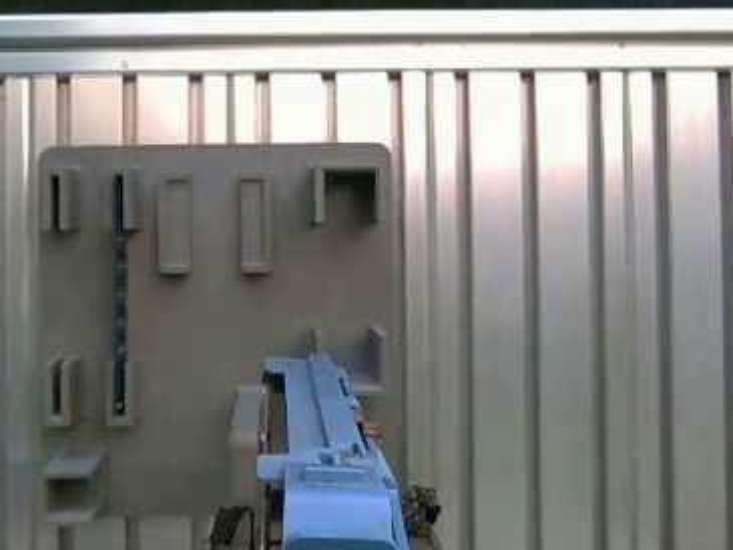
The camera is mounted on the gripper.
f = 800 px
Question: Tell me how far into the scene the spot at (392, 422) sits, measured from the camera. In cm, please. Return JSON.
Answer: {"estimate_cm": 48.2}

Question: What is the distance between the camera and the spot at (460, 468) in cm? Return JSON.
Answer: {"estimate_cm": 49.1}

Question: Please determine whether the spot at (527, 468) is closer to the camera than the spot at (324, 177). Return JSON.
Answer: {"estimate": false}

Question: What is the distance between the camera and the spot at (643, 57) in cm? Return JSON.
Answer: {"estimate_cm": 48.9}

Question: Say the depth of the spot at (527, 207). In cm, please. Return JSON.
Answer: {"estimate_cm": 48.7}

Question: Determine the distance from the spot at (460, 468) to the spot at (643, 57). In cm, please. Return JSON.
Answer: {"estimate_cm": 27.0}

